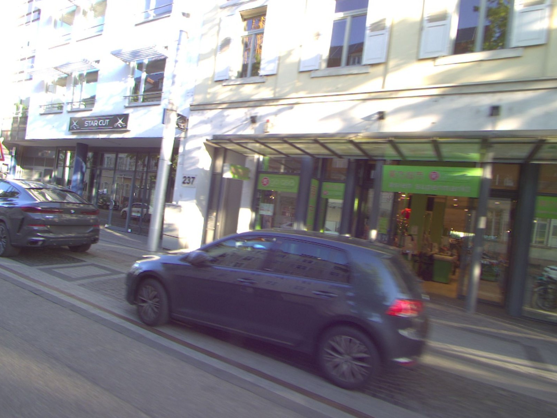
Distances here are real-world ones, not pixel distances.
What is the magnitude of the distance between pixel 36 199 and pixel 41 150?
45.8ft

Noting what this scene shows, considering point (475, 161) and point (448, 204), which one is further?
point (448, 204)

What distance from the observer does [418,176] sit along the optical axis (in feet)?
26.4

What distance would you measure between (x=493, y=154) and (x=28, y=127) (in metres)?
19.3

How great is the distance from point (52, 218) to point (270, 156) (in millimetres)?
5483

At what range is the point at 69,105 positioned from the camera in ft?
49.0

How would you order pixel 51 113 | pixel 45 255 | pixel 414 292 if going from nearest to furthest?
1. pixel 414 292
2. pixel 45 255
3. pixel 51 113

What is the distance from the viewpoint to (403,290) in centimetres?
351

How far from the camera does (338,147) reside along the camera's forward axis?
31.7ft

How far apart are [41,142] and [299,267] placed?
711 inches

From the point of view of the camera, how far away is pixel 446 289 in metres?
10.5

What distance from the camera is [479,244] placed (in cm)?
739

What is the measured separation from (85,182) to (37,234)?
9805mm

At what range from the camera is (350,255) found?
376 centimetres

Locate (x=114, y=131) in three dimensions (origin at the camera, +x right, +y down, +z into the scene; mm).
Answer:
(-6364, -2876, 13086)

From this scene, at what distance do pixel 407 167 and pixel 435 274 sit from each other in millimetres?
5462

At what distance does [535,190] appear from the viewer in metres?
7.55

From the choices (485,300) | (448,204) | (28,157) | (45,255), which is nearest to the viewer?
(45,255)

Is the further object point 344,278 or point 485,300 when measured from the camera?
point 485,300

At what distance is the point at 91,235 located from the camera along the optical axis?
26.6ft

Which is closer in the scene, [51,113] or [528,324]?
[528,324]

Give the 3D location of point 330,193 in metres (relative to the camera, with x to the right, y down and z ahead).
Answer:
(1.44, -0.43, 9.71)

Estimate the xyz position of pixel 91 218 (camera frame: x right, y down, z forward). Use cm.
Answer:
(-454, 22, 808)
